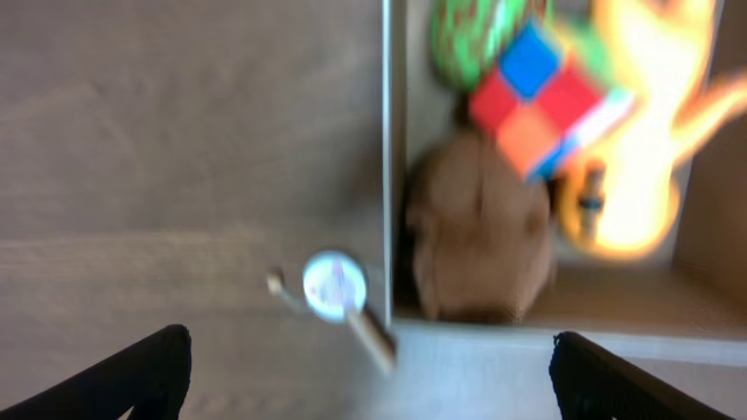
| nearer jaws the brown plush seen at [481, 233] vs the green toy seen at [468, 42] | The brown plush |
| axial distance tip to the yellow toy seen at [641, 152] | 10 cm |
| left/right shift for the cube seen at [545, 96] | 7 cm to the right |
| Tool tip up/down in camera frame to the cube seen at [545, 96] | Up |
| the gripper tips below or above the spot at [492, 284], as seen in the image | Below |
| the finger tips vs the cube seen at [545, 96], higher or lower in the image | Lower |
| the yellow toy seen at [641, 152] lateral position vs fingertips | 13 cm to the right |
